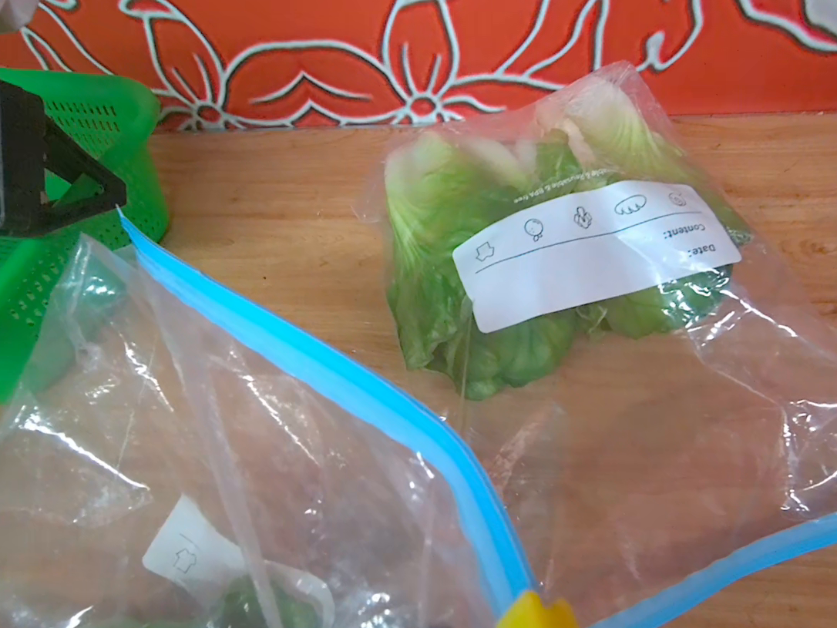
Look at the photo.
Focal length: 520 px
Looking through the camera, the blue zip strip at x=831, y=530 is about 0.262 m away.
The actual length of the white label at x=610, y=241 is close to 0.140 m.
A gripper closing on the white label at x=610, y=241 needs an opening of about 0.058 m.
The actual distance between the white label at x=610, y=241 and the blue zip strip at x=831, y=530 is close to 0.177 m.
